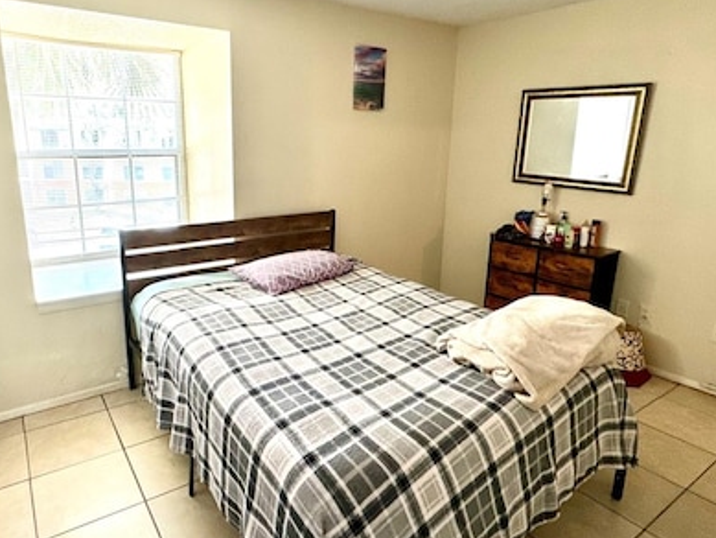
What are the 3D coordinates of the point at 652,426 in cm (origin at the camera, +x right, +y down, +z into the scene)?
(154, 83, 274)

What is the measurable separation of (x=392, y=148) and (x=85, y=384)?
274cm

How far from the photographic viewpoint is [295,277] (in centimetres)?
263

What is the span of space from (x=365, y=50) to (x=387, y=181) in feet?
3.28

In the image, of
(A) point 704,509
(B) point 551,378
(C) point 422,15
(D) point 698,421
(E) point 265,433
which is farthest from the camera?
(C) point 422,15

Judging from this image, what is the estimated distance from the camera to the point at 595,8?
3168 millimetres

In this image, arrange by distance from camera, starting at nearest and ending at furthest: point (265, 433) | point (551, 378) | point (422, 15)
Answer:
point (265, 433), point (551, 378), point (422, 15)

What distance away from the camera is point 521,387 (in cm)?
163

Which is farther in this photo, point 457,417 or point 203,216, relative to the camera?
point 203,216

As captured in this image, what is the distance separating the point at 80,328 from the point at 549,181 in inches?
129

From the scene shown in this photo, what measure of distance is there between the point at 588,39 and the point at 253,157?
236 cm

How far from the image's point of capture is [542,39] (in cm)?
344

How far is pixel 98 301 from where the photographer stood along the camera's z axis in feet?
8.30

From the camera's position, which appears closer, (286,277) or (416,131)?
(286,277)

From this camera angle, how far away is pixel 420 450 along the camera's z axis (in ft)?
4.38

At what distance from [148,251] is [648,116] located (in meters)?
3.16

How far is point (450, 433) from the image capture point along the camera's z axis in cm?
141

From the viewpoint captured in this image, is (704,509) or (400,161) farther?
(400,161)

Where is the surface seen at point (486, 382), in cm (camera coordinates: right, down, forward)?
(42, 38, 167)

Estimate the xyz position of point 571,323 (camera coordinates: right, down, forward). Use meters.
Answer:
(0.76, 0.19, 1.83)

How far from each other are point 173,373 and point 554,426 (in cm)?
145

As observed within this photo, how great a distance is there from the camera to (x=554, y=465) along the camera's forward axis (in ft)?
5.53

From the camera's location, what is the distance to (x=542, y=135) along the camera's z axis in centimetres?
353
